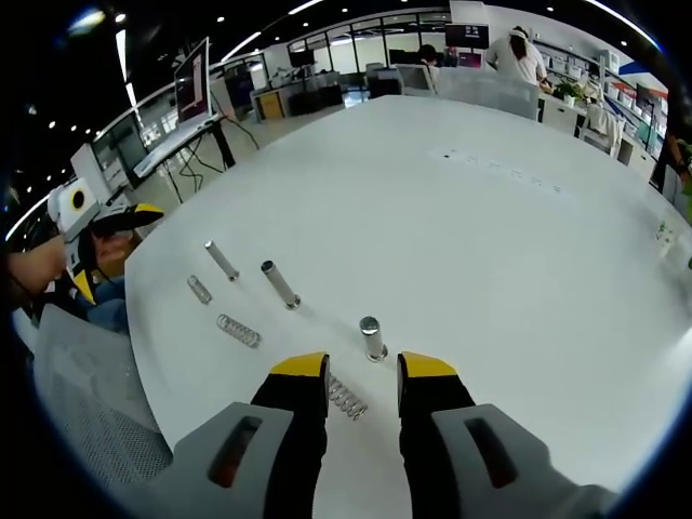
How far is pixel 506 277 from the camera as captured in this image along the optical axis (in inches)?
7.54

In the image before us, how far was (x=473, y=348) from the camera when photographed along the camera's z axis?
15.5 centimetres

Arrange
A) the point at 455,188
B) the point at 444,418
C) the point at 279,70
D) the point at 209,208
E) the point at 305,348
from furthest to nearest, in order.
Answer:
the point at 279,70, the point at 209,208, the point at 455,188, the point at 305,348, the point at 444,418

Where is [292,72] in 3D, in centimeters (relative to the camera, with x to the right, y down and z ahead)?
(-138.0, -403.3, 373.6)

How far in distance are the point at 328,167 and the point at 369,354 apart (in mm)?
345

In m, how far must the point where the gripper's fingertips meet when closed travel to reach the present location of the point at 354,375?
0.05

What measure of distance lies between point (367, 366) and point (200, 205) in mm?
472

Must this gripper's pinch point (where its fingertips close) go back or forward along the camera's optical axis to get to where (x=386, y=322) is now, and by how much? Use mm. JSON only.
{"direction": "forward", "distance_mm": 61}

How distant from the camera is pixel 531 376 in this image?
0.12 m

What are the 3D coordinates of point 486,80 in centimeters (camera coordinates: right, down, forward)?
(54.6, -72.7, 62.2)

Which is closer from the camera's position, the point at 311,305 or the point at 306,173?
the point at 311,305

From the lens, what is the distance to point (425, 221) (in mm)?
264

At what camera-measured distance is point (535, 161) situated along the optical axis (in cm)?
34.8

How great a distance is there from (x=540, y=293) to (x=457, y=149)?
1.108 ft

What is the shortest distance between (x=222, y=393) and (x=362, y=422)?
12.9 centimetres

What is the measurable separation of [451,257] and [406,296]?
67 millimetres

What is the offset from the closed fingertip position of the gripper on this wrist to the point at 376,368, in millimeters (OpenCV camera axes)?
(13, 25, 35)

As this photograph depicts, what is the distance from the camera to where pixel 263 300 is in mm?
222

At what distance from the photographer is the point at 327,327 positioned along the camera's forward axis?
0.630ft

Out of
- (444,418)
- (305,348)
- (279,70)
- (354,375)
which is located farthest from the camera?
(279,70)

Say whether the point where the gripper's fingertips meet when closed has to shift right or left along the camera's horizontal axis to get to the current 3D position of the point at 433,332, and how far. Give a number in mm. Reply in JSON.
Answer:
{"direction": "right", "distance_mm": 60}

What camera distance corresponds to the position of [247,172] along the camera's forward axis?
0.48 metres

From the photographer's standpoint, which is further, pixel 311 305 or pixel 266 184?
pixel 266 184

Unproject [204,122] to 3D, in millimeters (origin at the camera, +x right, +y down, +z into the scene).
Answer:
(-384, -340, 419)

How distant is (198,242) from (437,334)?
37.1 centimetres

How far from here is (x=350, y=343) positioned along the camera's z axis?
0.18 meters

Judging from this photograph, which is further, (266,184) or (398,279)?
(266,184)
